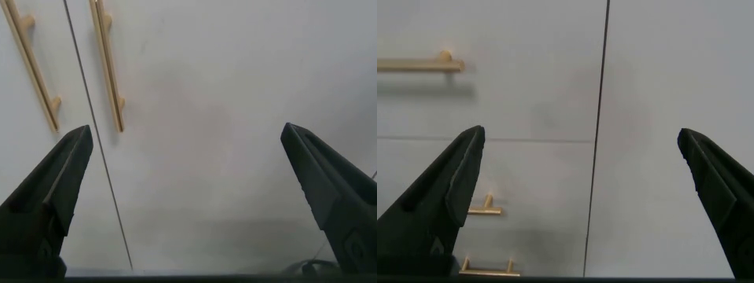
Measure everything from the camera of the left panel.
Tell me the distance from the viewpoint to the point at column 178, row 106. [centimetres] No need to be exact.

~30 cm

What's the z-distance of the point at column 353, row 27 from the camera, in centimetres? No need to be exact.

~25 cm

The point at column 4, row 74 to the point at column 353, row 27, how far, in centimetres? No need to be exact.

~36 cm

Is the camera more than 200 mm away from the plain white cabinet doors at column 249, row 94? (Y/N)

Y

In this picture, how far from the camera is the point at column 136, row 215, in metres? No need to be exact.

~0.45 m

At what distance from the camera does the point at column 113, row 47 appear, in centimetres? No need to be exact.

~25 cm

